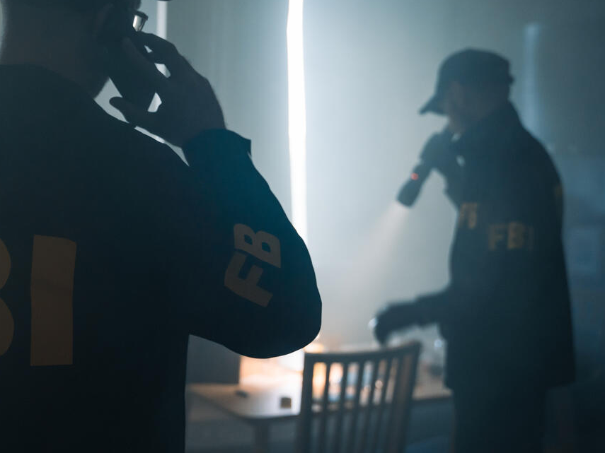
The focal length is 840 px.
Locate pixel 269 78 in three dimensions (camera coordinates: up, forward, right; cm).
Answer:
(62, 349, -14)

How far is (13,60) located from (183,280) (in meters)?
0.31

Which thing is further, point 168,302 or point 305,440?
point 305,440

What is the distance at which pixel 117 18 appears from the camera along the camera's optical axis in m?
0.93

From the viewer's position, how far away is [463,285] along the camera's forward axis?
2344 mm

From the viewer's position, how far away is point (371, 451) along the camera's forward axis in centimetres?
225

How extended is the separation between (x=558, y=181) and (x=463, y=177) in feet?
0.83

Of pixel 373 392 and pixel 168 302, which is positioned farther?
pixel 373 392

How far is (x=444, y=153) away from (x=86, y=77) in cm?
176

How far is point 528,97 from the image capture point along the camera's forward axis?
3.86 meters

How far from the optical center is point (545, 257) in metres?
2.26

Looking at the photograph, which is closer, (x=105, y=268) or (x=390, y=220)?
(x=105, y=268)

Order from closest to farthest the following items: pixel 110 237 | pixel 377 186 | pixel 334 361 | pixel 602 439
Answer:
pixel 110 237 → pixel 334 361 → pixel 602 439 → pixel 377 186

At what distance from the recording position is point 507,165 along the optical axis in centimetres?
229

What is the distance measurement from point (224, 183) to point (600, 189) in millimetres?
3258

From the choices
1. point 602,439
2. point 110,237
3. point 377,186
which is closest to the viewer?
point 110,237

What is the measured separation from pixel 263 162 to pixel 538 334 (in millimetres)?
1425

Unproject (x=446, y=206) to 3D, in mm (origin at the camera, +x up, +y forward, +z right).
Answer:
(105, 4326, 719)

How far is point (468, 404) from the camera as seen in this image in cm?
230

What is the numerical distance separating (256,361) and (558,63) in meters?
1.94

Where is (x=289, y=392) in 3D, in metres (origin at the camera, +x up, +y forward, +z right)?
(-0.49, 2.52, -0.04)

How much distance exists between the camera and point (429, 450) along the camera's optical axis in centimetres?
264

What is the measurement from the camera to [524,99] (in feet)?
13.3
